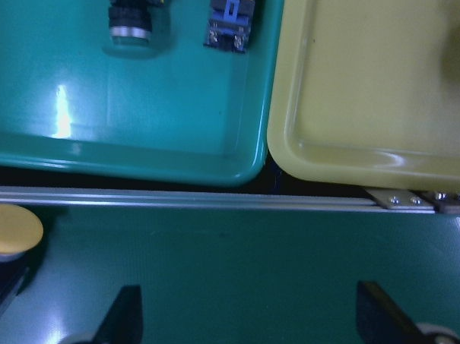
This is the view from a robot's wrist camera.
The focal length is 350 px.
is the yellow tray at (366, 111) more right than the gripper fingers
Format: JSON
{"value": true}
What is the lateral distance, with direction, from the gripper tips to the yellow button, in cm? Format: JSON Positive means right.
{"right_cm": -13.7}
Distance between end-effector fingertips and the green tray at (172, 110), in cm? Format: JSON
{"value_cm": 16.4}
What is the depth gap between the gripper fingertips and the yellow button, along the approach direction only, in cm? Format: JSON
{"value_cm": 4.9}
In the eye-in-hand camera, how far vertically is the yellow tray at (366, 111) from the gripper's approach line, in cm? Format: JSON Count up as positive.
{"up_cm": 8.6}
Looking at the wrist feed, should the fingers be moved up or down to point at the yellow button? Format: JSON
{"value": "up"}
